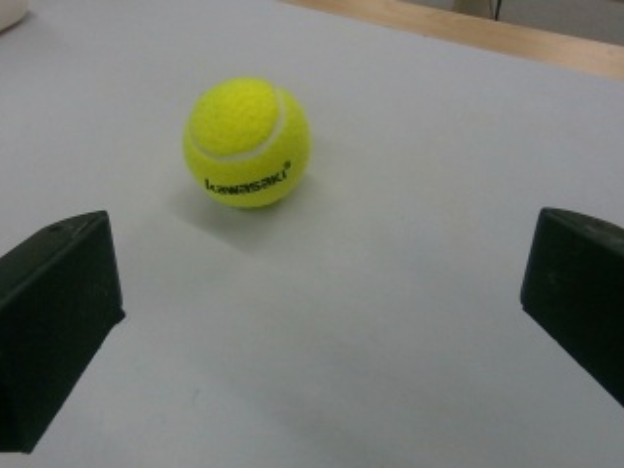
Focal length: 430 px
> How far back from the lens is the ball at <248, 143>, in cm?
Somewhere near 19.5 centimeters.
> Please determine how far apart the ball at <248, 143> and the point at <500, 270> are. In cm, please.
approx 13.8 centimeters
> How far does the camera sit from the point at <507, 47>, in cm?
Estimated at 40.7 centimeters.
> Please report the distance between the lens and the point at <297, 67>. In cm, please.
Its depth is about 33.9 centimeters.
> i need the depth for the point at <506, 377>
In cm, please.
It's 18.1 centimeters away.
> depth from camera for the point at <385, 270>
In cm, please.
Its depth is about 21.6 centimeters.
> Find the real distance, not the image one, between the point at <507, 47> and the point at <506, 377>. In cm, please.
It comes to 34.2 centimeters.
